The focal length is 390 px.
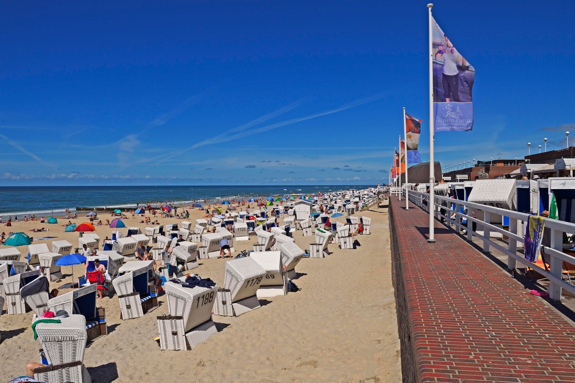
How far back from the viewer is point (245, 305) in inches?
383

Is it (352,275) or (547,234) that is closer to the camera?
(547,234)

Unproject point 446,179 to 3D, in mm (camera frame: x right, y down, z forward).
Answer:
(16445, -1206, 40500)

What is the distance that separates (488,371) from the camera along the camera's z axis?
8.80ft

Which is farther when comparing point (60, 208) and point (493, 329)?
point (60, 208)

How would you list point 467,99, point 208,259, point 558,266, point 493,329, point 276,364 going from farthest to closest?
point 208,259, point 467,99, point 276,364, point 558,266, point 493,329

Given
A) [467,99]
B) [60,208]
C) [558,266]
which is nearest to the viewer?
[558,266]

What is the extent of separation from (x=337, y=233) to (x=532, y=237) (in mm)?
14974

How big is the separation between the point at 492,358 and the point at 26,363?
8.35 meters

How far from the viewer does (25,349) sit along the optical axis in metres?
8.16

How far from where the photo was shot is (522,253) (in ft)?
23.0

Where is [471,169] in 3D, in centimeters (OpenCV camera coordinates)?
(2294, -269, 4891)

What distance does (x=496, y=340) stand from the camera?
321 cm

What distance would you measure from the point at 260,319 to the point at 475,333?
6.53 m

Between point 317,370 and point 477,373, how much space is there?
4.21m

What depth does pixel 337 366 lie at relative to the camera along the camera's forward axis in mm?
6426

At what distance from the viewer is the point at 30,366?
6070 millimetres

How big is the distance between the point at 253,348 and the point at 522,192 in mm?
8203

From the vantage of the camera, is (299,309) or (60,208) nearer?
(299,309)

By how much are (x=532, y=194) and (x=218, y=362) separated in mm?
8437

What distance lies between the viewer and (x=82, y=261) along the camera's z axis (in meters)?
14.1

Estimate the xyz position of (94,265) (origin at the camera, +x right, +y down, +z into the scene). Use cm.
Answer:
(-636, 242, 1290)

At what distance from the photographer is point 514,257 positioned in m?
5.32
